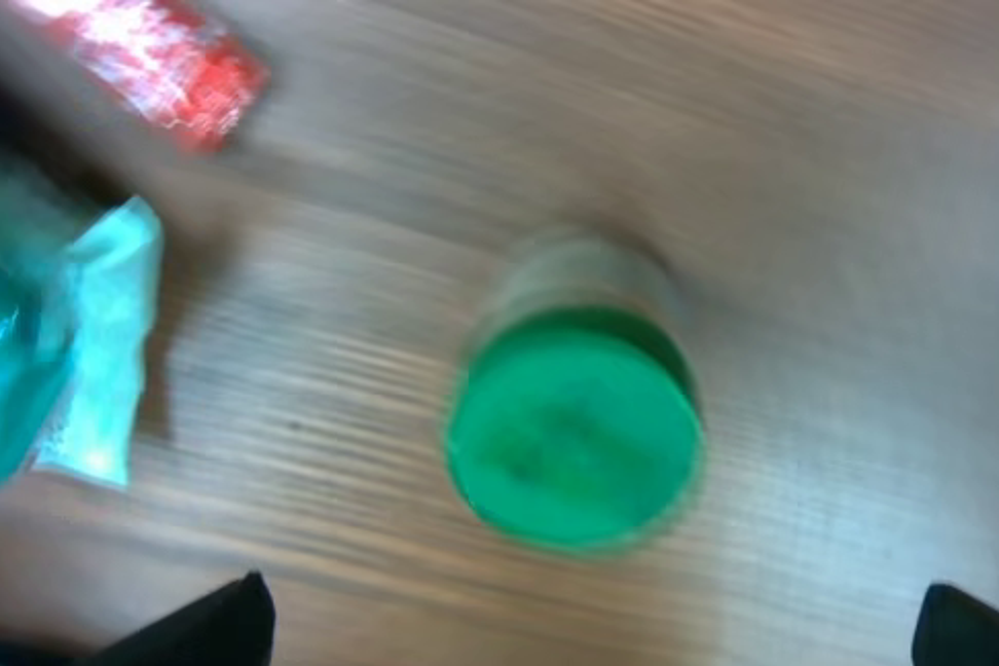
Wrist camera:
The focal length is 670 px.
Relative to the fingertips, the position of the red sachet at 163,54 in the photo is higher.
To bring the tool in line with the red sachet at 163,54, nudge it left.
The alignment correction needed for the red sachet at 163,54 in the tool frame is 12.6 cm to the left and 7.4 cm up.
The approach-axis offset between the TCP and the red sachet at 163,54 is 13.9 cm.
